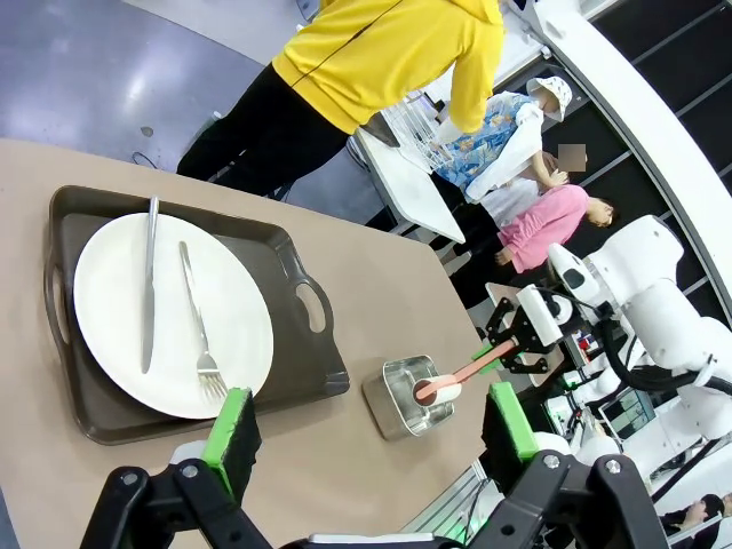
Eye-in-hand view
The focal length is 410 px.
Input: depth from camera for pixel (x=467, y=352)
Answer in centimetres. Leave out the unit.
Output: 106
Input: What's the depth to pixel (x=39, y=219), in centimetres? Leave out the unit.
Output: 35
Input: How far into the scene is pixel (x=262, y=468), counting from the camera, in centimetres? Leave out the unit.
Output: 42
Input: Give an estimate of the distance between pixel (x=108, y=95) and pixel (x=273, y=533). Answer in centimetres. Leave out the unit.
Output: 212
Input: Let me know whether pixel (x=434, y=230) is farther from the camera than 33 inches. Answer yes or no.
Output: Yes.
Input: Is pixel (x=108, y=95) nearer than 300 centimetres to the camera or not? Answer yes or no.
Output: Yes.
